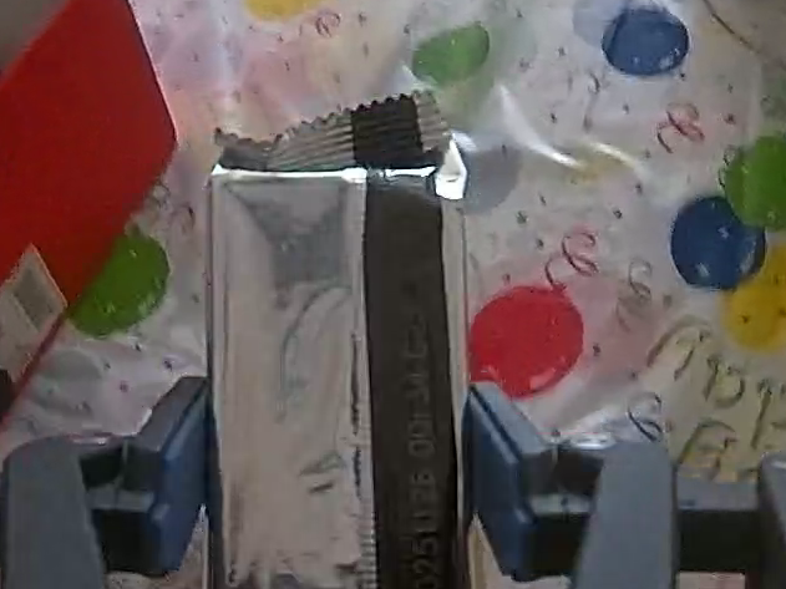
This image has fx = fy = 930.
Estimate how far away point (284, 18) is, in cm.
47.6
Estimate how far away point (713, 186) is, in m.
0.371
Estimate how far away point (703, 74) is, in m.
0.414
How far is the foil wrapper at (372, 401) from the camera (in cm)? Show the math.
Physical span ≈ 3.6 cm
Endpoints: (214, 407), (463, 398)
Apparent span = √((463 - 214)² + (407 - 398)²) = 249 px
Distance from the camera = focal length · physical span / apparent span = 930 · 3.6 / 249 = 13.4 cm
